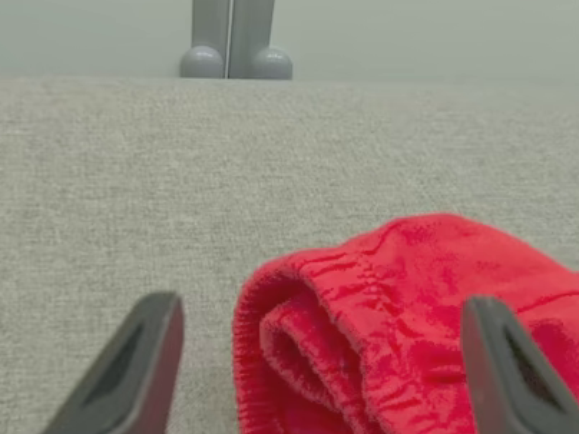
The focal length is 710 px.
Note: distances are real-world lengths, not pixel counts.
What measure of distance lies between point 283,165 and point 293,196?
24 mm

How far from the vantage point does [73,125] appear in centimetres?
29.7

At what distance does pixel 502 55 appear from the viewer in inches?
28.17

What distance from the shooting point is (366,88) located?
1.209 ft

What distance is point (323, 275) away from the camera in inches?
5.73

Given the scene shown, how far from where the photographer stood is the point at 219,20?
0.646 metres

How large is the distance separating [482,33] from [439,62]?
0.048 m

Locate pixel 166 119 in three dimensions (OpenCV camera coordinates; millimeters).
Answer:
(-53, -42, 311)

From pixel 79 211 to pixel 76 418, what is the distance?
17.6cm

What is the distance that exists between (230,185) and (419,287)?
131mm

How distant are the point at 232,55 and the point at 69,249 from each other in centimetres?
46.5

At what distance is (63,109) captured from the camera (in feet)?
1.015

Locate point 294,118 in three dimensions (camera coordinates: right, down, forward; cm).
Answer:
(0.3, -4.5, 32.9)

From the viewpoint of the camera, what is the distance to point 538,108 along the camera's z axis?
37.1cm

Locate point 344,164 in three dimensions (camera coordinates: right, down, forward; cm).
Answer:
(2.3, -2.2, 29.6)

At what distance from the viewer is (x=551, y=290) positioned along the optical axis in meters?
0.153

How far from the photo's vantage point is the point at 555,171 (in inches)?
12.38
